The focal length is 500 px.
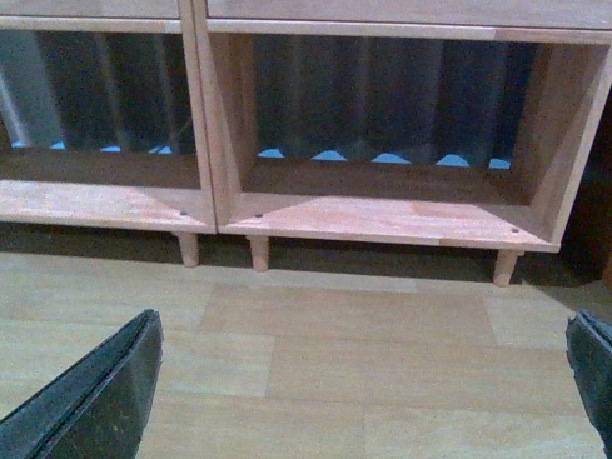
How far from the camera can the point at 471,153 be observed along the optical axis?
3.527ft

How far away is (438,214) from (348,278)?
0.686 feet

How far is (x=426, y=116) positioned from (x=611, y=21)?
45.4 cm

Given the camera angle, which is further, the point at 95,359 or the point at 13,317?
the point at 13,317

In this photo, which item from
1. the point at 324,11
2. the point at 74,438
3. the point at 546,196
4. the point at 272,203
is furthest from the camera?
the point at 272,203

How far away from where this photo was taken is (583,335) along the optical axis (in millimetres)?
95

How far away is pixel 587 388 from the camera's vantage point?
0.306 ft

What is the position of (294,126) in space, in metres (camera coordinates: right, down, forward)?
(-0.024, -0.227, 1.094)

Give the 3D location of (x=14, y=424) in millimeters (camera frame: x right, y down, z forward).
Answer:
(-40, 27, 71)

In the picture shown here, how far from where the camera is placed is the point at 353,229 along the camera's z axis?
908 millimetres

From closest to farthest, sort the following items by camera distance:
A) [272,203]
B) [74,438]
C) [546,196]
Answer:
[74,438] → [546,196] → [272,203]

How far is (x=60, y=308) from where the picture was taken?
35.23 inches

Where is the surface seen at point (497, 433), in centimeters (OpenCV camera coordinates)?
(26.1, 27.8, 67.5)

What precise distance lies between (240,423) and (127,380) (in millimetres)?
663

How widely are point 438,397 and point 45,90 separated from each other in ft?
3.33

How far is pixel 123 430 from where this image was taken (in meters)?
0.09

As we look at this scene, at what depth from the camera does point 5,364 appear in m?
0.79

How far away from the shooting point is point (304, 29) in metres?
0.68

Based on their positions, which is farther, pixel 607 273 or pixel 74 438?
pixel 607 273

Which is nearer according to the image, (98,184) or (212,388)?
(212,388)

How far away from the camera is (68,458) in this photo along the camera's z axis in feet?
0.24

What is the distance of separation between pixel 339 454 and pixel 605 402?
24.69 inches
